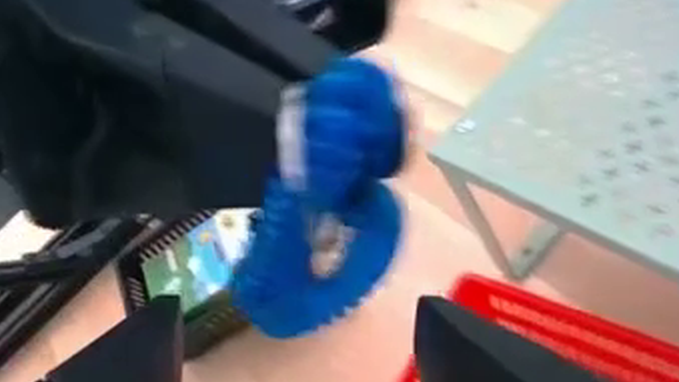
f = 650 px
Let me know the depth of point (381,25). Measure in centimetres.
roughly 21.0 cm

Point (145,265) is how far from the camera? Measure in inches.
roughly 21.2 in

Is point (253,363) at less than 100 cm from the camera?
yes

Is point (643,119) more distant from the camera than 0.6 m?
no

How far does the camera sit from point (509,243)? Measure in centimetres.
roughly 46.3 cm

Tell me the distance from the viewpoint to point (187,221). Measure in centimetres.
roughly 54.8 cm

